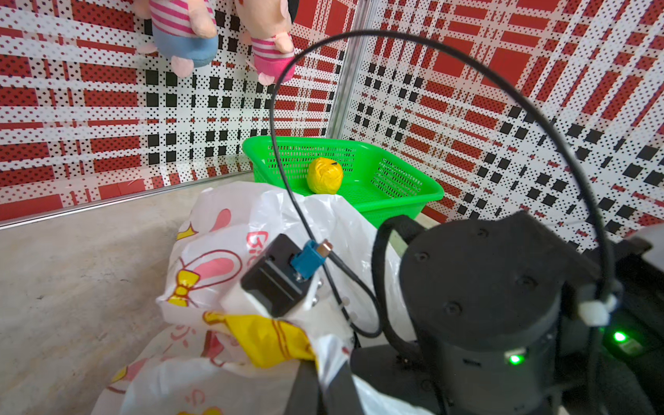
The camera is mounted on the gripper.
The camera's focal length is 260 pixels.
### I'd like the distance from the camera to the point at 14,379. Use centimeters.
20.2 cm

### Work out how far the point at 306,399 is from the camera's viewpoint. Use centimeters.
6.7 cm

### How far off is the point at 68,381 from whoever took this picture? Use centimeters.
21.1 cm

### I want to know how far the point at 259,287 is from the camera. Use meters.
0.143 m

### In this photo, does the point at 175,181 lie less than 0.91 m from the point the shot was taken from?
yes

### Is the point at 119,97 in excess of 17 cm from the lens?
yes

